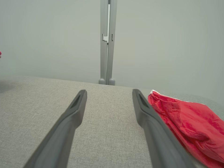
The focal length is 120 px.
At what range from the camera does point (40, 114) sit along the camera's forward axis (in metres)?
0.239

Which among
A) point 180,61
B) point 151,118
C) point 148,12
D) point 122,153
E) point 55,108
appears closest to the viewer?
point 151,118

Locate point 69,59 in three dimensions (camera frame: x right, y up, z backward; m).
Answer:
(-0.232, 0.136, -0.616)

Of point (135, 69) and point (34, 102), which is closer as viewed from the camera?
point (34, 102)

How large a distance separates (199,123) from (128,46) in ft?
1.489

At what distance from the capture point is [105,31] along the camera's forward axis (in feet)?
1.811

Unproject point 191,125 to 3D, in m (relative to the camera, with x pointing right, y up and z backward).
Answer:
(0.126, -0.066, -0.187)

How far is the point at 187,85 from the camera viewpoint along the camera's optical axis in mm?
663

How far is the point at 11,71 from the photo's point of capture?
2.197 feet

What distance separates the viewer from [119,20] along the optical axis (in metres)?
0.529

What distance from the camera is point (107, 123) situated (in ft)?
0.780

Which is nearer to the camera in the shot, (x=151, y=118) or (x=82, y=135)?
(x=151, y=118)

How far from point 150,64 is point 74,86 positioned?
1.419 ft

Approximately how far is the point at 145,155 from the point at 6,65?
0.870 metres

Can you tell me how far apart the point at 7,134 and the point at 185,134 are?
0.998ft

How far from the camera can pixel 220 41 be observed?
1.703 feet

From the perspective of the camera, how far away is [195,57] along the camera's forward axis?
22.73 inches

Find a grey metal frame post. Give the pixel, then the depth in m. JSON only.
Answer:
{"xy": [111, 53], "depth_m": 0.602}
